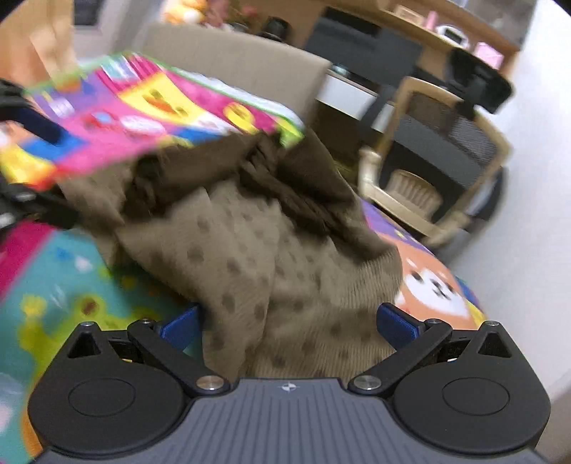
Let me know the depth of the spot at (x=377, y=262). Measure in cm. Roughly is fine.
25cm
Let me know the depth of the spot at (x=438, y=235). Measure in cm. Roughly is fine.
84cm
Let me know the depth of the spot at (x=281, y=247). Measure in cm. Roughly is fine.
26cm
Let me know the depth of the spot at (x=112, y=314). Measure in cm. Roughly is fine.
16cm
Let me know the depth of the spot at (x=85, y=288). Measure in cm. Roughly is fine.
16cm
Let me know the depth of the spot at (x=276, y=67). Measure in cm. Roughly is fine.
113cm
